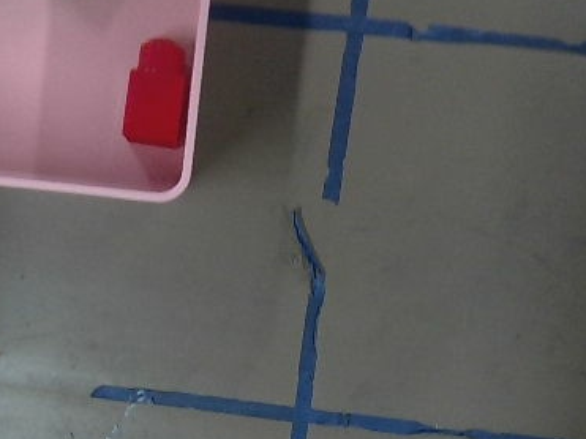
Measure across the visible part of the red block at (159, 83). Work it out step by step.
Actual size: about 5.9 cm
Endpoints: (152, 144), (165, 40)
Apparent size = sqrt((165 - 152)^2 + (144 - 40)^2) = 105 px
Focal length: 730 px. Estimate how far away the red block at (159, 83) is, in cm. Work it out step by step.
Depth = focal length * actual size / apparent size = 730 * 5.9 / 105 = 41.0 cm
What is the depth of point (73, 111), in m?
0.444
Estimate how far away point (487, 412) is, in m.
0.457
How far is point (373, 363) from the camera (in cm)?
45.7
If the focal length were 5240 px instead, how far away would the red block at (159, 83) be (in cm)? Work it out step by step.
Depth = focal length * actual size / apparent size = 5240 * 5.9 / 105 = 294.4 cm
